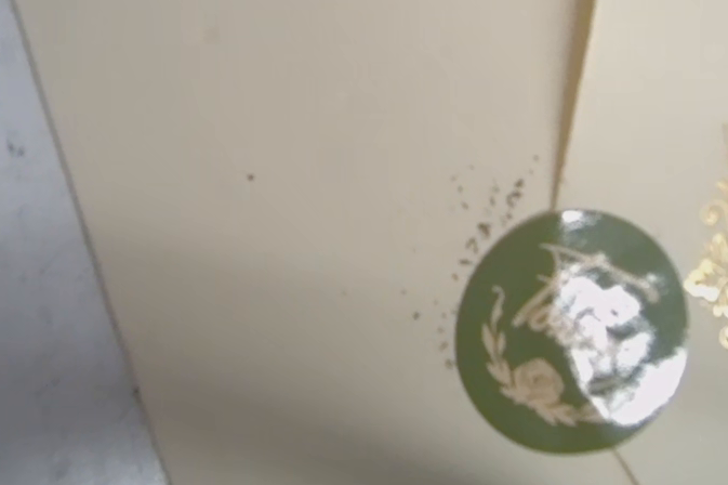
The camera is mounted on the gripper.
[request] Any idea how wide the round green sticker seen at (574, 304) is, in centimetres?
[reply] 2.9
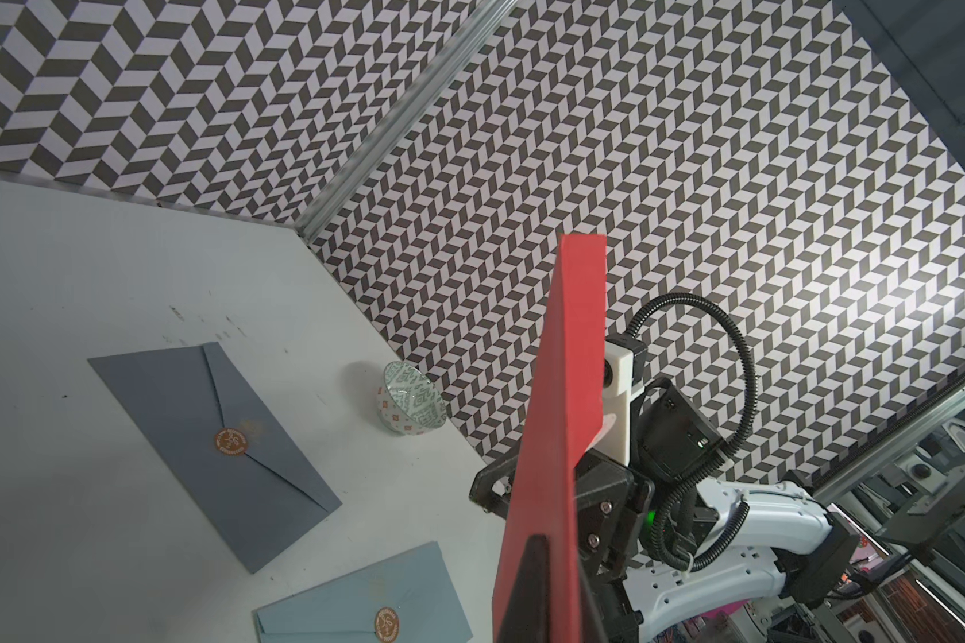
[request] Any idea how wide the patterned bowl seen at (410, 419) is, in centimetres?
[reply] 10.4
